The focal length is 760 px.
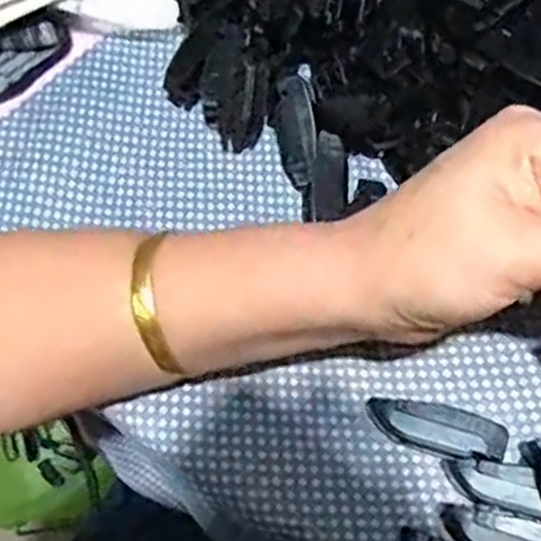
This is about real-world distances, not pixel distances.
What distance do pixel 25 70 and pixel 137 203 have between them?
9.8cm

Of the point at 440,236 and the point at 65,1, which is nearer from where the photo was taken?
the point at 440,236

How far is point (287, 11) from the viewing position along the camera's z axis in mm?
353

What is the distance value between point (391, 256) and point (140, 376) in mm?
122

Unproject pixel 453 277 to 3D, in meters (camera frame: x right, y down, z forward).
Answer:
(0.054, 0.002, 0.218)

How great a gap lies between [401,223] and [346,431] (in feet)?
0.384

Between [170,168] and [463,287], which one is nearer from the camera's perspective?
[463,287]

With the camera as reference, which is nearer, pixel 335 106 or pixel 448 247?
pixel 448 247

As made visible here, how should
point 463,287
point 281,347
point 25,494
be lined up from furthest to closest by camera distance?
1. point 25,494
2. point 281,347
3. point 463,287

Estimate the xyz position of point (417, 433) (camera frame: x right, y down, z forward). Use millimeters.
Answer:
(58, 64, 293)

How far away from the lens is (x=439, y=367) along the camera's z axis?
1.040ft

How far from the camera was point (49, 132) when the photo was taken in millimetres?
387

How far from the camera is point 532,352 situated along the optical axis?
0.314 meters

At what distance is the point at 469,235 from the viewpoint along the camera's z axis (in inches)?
8.49

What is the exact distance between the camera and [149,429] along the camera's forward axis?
318 millimetres

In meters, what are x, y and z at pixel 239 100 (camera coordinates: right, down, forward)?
(-0.014, -0.078, 0.357)

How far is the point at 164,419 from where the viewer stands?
1.044 feet

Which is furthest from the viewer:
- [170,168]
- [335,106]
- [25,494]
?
[25,494]

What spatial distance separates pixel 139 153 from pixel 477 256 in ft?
0.696

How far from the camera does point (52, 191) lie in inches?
14.63

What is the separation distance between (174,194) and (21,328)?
0.360 ft

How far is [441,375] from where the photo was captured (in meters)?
0.315

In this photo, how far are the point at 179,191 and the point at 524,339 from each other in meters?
0.174
